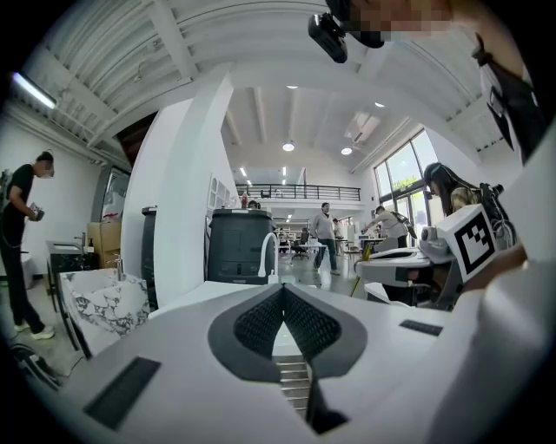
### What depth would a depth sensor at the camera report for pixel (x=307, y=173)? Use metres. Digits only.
5.90

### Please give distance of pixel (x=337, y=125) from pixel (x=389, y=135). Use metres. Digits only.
1.98

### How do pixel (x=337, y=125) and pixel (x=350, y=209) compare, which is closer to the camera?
pixel (x=337, y=125)

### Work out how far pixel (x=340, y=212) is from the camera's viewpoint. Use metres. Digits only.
5.89

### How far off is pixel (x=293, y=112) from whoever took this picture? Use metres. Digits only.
3.88

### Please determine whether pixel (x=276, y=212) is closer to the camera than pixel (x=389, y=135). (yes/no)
No

